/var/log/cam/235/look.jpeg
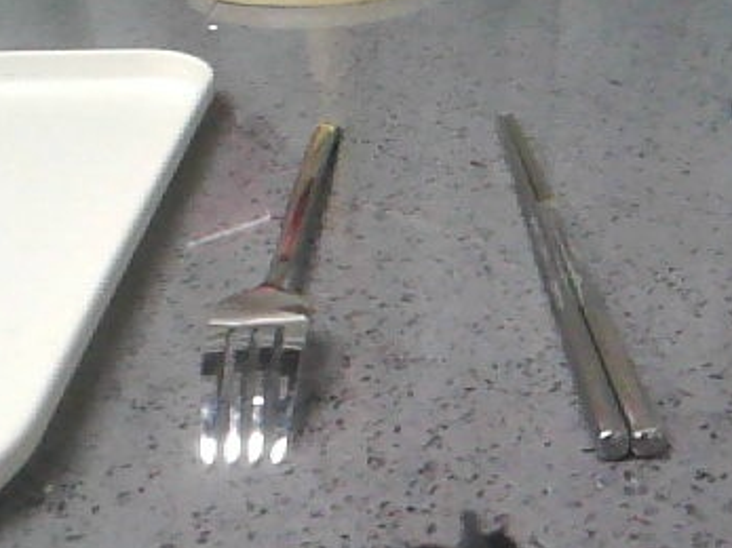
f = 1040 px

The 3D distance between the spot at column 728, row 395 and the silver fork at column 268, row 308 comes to 109 millimeters.
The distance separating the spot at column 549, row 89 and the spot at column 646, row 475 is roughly 226 millimeters.
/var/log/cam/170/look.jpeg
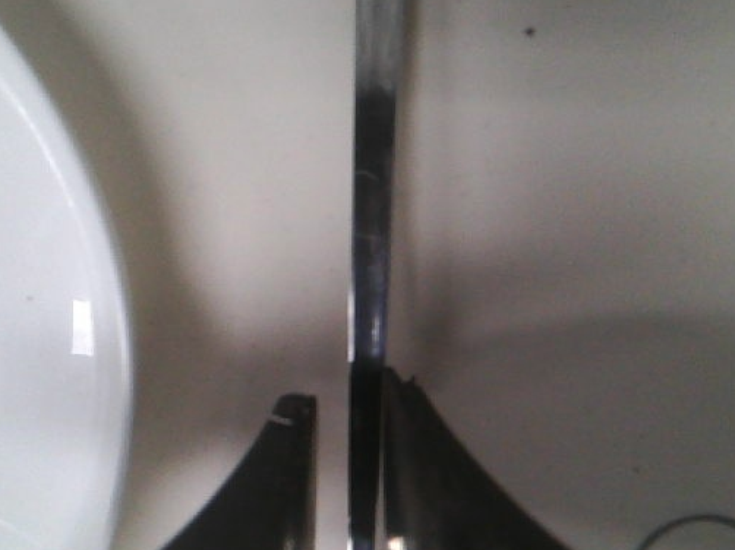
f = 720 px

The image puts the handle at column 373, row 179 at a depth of 129 millimeters.
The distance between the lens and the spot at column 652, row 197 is 127 millimeters.
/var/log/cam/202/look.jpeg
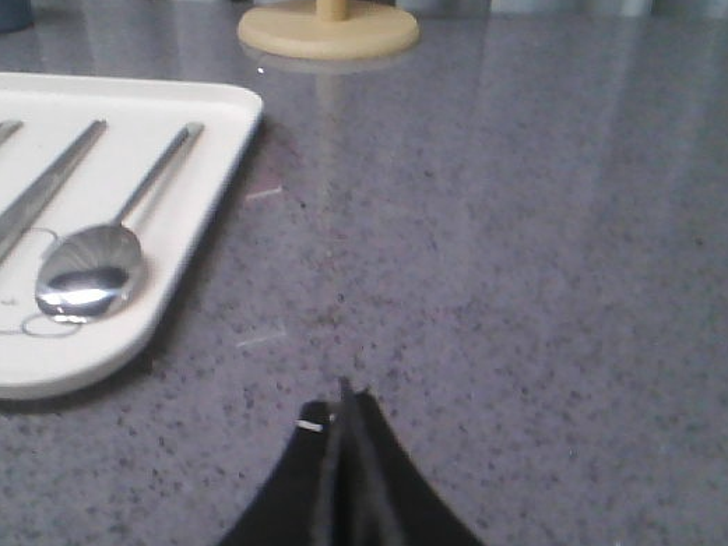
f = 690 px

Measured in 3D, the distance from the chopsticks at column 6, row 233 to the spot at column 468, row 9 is 514 millimeters.
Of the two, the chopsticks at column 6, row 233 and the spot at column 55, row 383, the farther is the chopsticks at column 6, row 233.
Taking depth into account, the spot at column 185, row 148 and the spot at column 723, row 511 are 288 millimeters apart.
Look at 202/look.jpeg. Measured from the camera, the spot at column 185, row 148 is 362 millimeters away.
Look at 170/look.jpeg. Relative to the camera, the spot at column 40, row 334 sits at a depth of 135 millimeters.
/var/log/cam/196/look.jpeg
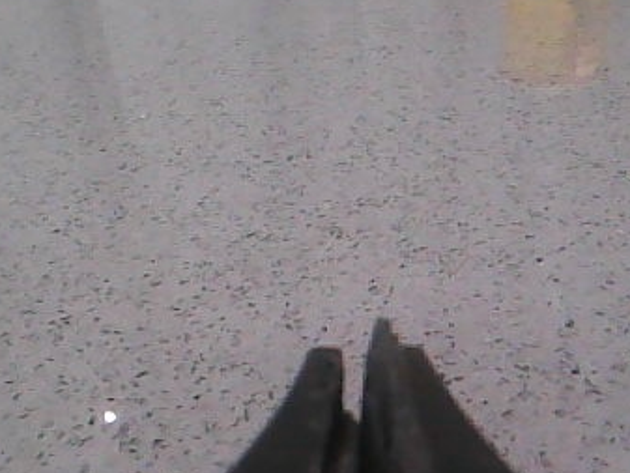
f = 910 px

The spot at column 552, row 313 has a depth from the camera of 247 millimeters.
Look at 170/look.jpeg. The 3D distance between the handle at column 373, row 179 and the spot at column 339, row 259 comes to 16 millimeters.
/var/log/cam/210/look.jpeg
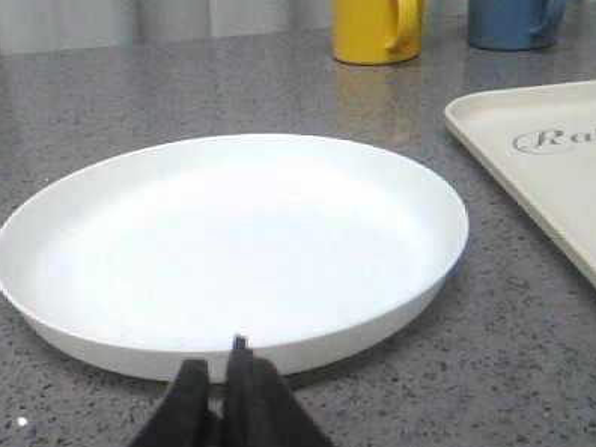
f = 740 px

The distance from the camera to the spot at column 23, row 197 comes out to 378 millimeters.
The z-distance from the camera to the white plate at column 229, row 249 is 310 millimeters.
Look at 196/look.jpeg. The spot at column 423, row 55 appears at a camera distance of 445 millimeters.
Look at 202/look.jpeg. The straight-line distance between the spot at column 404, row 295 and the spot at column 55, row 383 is 125 millimeters.
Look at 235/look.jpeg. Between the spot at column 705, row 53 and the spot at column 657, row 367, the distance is 231 millimeters.
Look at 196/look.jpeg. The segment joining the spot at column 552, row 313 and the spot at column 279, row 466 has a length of 172 millimeters.
